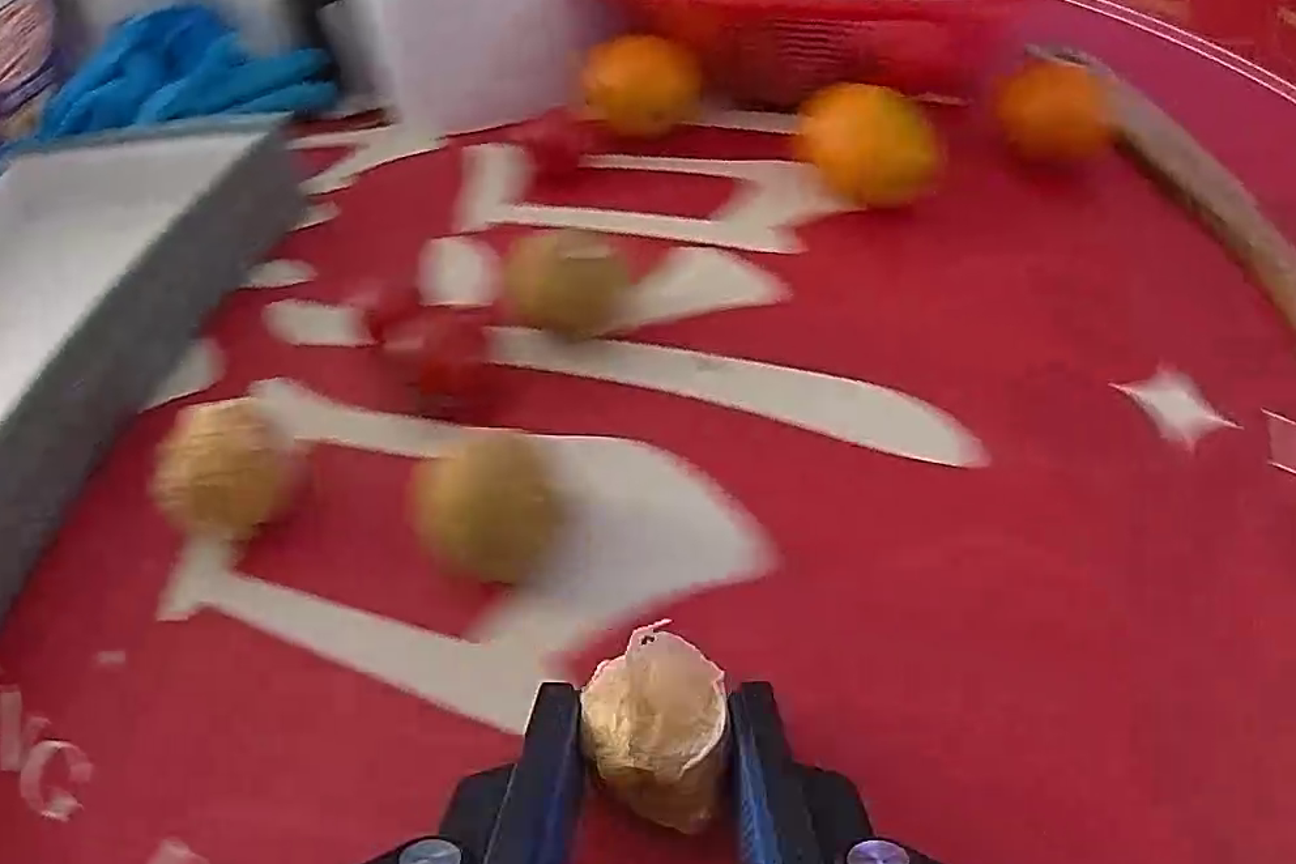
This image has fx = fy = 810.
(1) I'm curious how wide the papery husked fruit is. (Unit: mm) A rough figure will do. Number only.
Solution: 20
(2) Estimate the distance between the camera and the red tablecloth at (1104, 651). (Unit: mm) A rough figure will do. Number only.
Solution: 128
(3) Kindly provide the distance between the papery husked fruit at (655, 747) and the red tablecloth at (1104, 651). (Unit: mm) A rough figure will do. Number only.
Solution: 86
